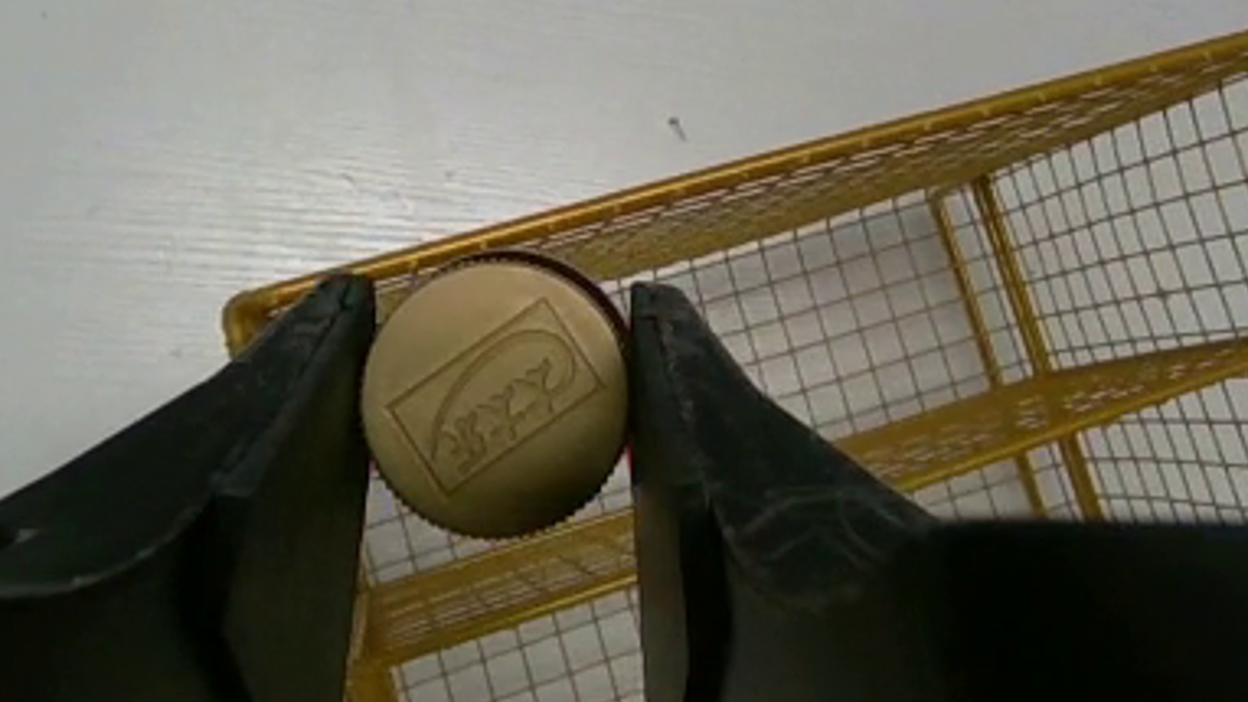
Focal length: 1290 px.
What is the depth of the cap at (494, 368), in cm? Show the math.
Actual size ≈ 2.8 cm
Endpoints: (494, 259), (494, 537)
Size in pixels = 537 - 259 = 278 px
Depth = focal length · actual size / size in pixels = 1290 · 2.8 / 278 = 13.0 cm
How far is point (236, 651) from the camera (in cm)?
8.4
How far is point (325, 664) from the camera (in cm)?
11.5
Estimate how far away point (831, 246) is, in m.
0.494
